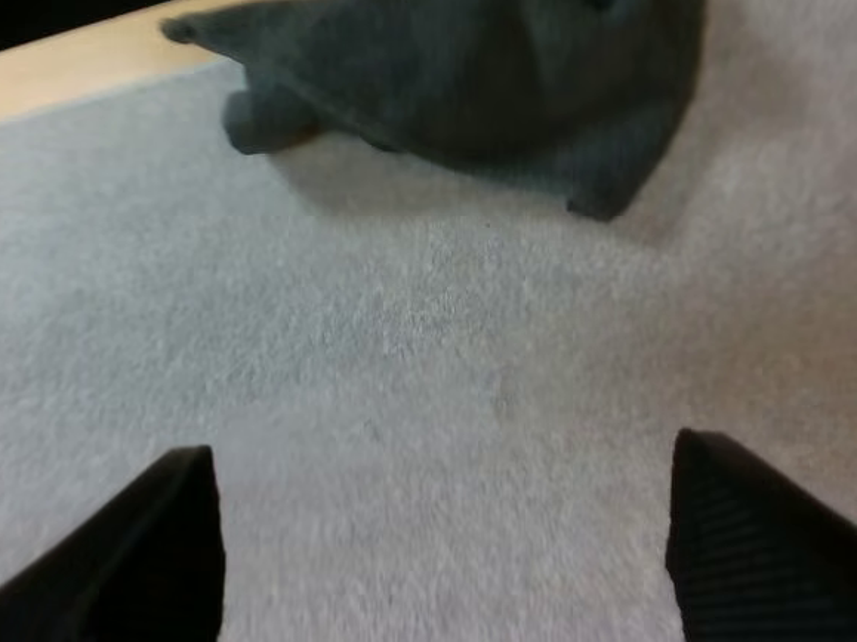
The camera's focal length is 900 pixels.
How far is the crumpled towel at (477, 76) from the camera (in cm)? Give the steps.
True size ~ 24.5 cm
Opposite edges: (244, 76), (697, 76)
Size in pixels = 697 - 244 = 453 px
Distance from the camera = focal length * true size / size in pixels = 900 * 24.5 / 453 = 48.7 cm
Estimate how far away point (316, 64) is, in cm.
47.3
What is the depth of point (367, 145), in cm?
51.2
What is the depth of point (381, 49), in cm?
45.7
